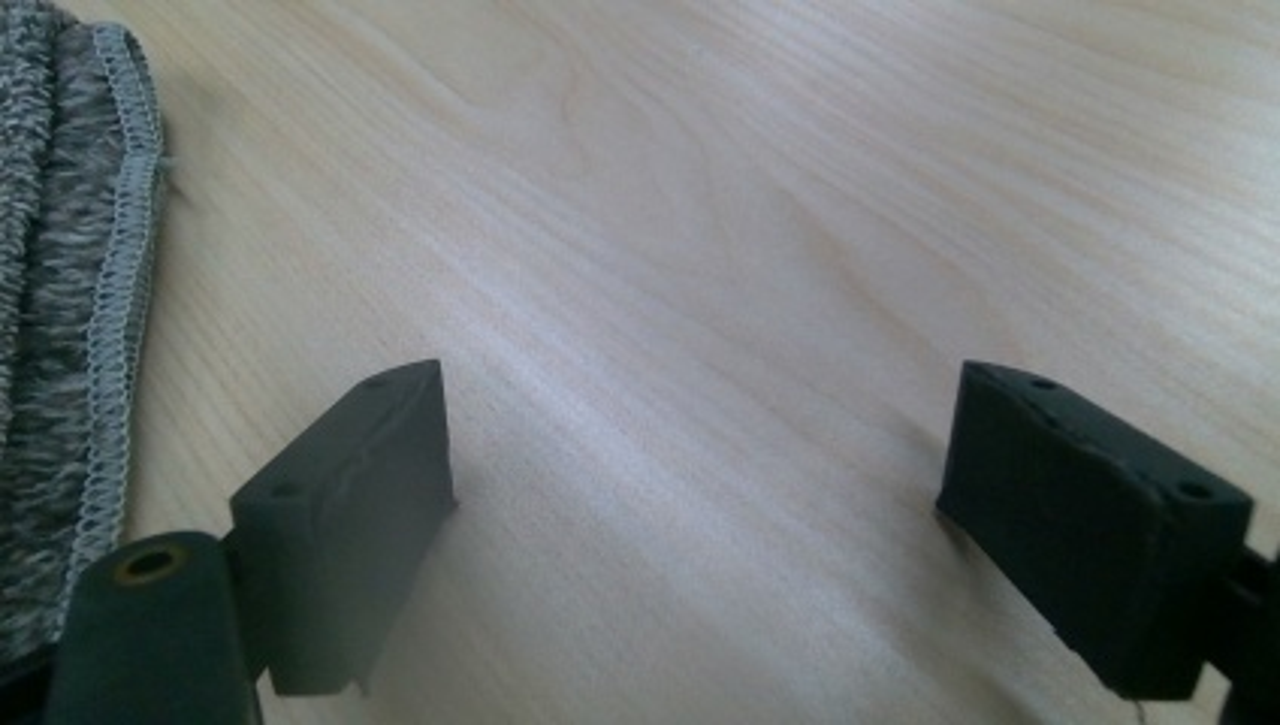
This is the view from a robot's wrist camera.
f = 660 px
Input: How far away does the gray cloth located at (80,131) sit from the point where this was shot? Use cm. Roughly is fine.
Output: 12 centimetres
